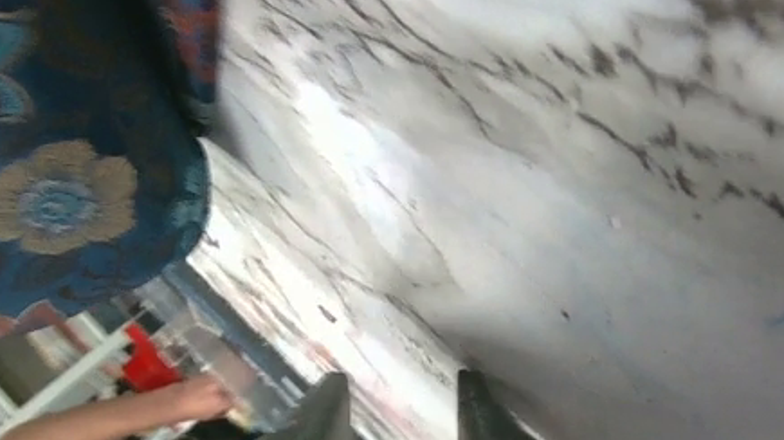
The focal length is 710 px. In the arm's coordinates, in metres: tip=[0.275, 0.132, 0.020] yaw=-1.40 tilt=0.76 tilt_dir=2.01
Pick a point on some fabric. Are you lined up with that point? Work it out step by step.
Fabric: pixel (31, 184)
Spot straight below the gripper: (441, 350)
Offset right in the picture ≈ -0.058 m
Offset up in the picture ≈ 0.046 m
Picture right, in the arm's axes = (cos(yaw), sin(yaw)) = (cos(-1.40), sin(-1.40)) = (0.170, -0.985)
Picture up, in the arm's axes = (-sin(yaw), cos(yaw)) = (0.985, 0.170)
Move = offset right × picture right + offset up × picture up = -0.058 × (0.170, -0.985) + 0.046 × (0.985, 0.170) = (0.035, 0.065) m
Goal = tip + move = (0.275, 0.132) + (0.035, 0.065) = (0.310, 0.197) m
Distance to move = √(0.035² + 0.065²) = 0.074 m
Lined up (within 0.02 m)? 0.074 ≥ 0.02, so no
